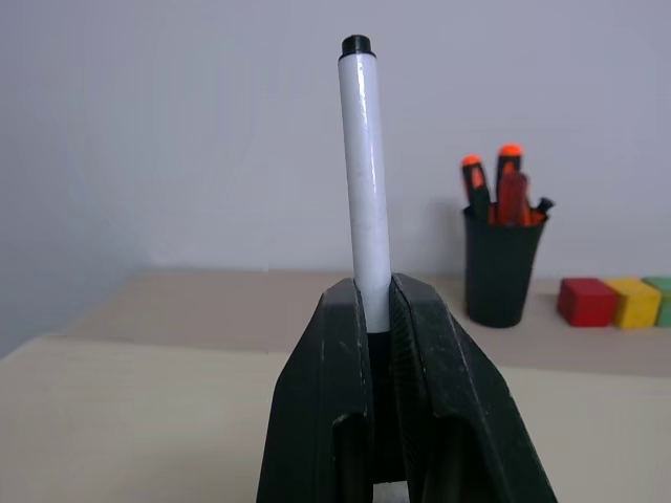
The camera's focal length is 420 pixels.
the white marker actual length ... 0.064 metres.
